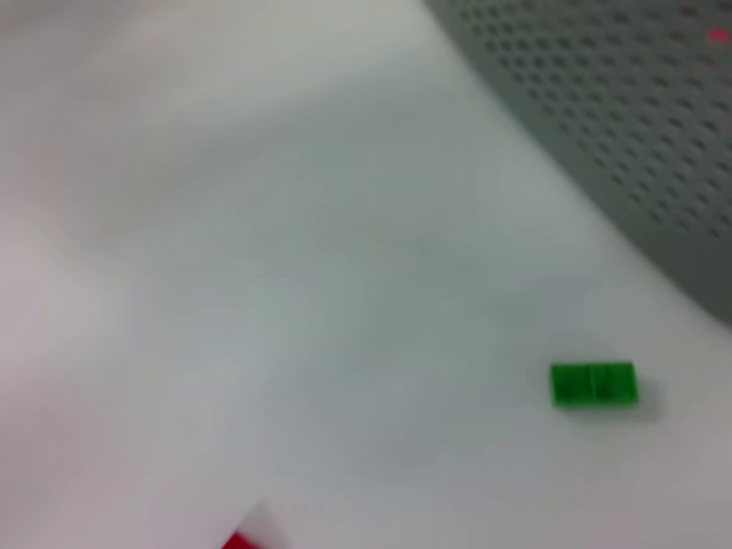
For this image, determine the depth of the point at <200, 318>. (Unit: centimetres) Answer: 31.8 centimetres
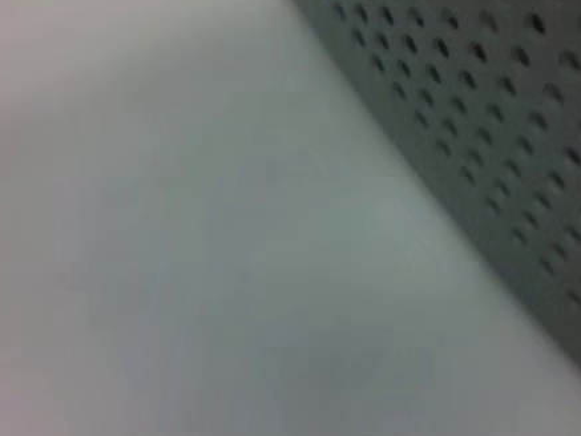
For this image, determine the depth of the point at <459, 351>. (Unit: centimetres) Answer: 23.4 centimetres
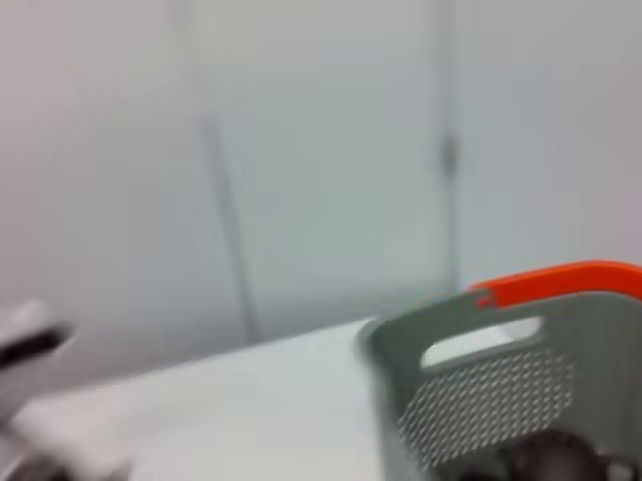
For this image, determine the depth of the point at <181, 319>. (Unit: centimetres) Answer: 85.0 centimetres
